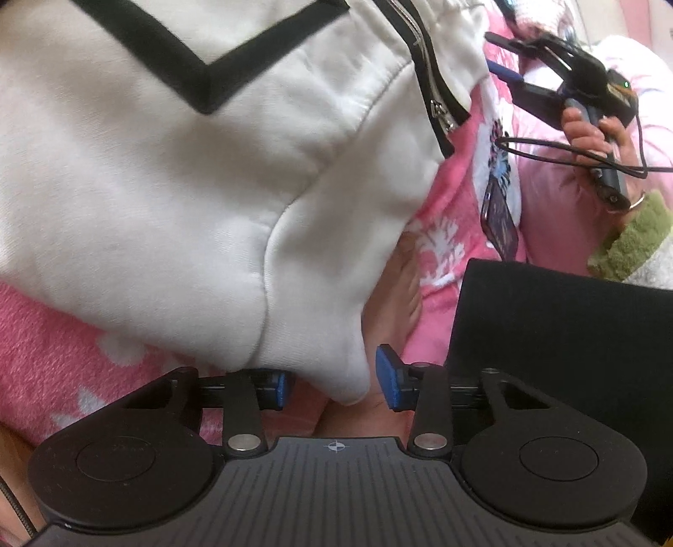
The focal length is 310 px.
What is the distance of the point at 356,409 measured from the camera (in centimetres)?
20.9

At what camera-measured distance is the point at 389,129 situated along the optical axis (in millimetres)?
164

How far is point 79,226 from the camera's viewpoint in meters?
0.067

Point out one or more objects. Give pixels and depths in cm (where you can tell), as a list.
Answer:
- pink flowered blanket (63, 328)
- phone (500, 219): 38.5 cm
- black panel (567, 336)
- white zip jacket (176, 168): 8.7 cm

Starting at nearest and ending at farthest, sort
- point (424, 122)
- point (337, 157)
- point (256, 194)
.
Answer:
point (256, 194)
point (337, 157)
point (424, 122)

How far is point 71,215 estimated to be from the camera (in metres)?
0.065

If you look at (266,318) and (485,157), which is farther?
(485,157)

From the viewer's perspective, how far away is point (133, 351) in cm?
9.8

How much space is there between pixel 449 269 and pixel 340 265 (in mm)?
191

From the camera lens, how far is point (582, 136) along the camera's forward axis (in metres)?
0.234

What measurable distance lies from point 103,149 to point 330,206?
0.096 m

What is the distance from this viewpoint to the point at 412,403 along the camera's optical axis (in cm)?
10.3

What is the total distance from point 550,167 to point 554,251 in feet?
0.438

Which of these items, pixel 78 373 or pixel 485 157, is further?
pixel 485 157

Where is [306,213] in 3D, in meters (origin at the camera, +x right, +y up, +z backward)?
(-0.013, 0.026, -0.127)

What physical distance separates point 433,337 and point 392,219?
0.532 ft

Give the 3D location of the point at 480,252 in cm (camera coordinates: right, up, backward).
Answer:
(16.9, 3.0, -34.6)

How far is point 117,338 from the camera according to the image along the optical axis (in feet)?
0.304
